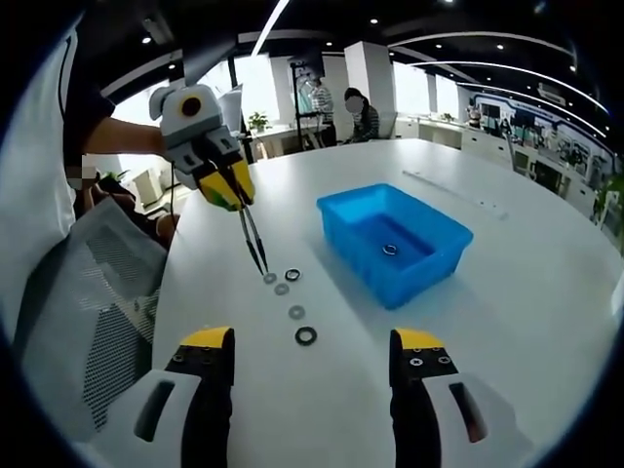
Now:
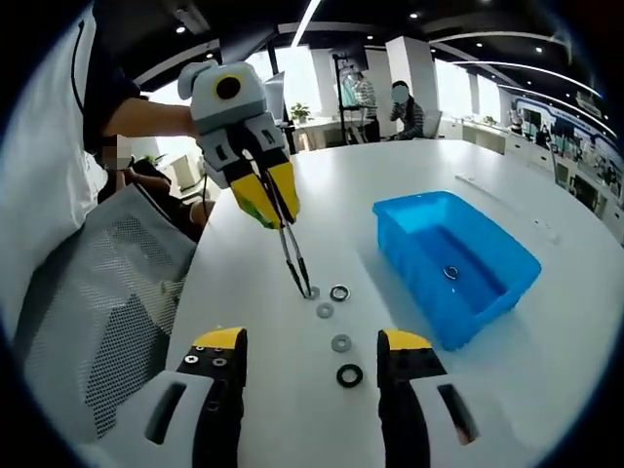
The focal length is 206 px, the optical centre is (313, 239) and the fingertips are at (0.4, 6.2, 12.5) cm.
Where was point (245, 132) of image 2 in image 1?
[206, 142]
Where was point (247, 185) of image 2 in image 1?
[212, 180]
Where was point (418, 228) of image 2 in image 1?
[360, 218]
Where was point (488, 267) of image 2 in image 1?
[426, 243]
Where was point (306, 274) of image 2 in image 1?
[264, 255]
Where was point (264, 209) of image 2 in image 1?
[227, 194]
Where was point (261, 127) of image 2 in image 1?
[220, 137]
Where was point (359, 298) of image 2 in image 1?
[309, 277]
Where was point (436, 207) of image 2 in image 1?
[376, 198]
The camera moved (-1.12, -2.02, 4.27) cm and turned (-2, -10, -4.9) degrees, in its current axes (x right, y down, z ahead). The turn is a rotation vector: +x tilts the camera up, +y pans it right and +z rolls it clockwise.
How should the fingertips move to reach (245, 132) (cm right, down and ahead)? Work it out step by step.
In image 1: (206, 142)
Lens distortion: too large to triangulate
Estimated depth ≈ 17.0 cm
Right of the camera ≈ -6.5 cm
Down from the camera ≈ -10.3 cm
Offset = (right, down, depth) - fingertips = (-6.5, -10.3, 17.0) - (0.4, 6.2, 12.5) = (-6.9, -16.5, 4.5) cm
Would closing now pinch that exact spot? no
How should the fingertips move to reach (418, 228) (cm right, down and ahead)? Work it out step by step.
In image 1: (360, 218)
Lens distortion: too large to triangulate
Estimated depth ≈ 24.5 cm
Right of the camera ≈ 13.8 cm
Down from the camera ≈ -1.5 cm
Offset = (right, down, depth) - fingertips = (13.8, -1.5, 24.5) - (0.4, 6.2, 12.5) = (13.4, -7.7, 12.0) cm
Would closing now pinch that exact spot? no
